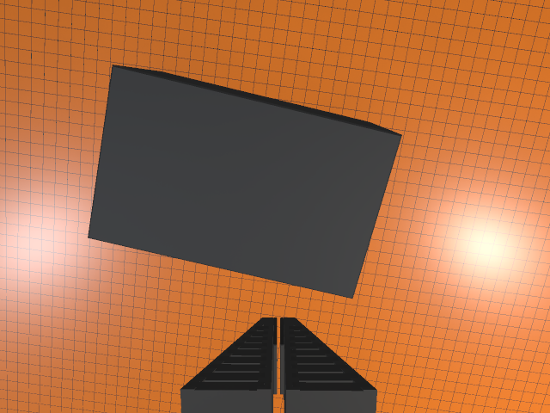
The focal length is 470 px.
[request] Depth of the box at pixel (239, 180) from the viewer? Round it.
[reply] 23 centimeters
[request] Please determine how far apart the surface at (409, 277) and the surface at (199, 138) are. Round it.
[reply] 19 centimeters
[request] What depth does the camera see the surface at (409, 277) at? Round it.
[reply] 34 centimeters
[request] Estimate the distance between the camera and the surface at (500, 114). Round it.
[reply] 31 centimeters
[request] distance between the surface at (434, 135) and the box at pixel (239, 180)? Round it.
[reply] 15 centimeters
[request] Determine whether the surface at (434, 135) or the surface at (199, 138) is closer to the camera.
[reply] the surface at (199, 138)
